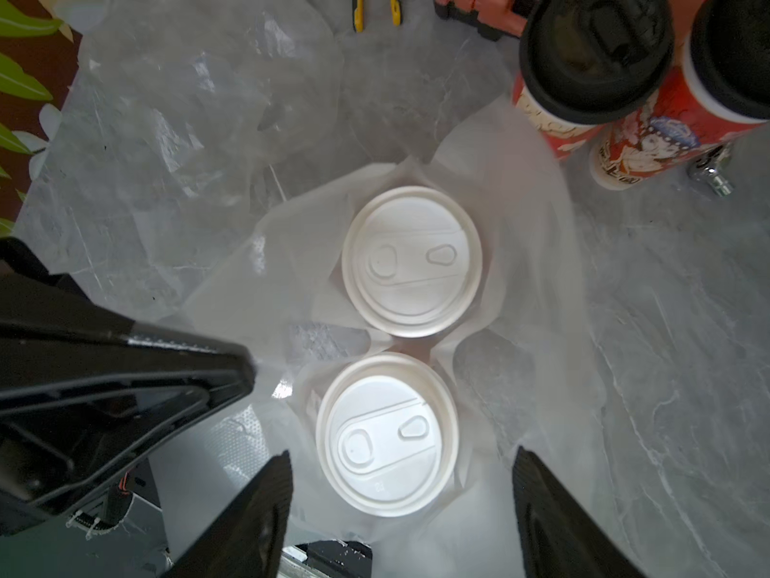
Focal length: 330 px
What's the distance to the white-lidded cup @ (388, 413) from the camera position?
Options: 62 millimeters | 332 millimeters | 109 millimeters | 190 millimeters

190 millimeters

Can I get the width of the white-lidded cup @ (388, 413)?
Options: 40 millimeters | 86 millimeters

86 millimeters

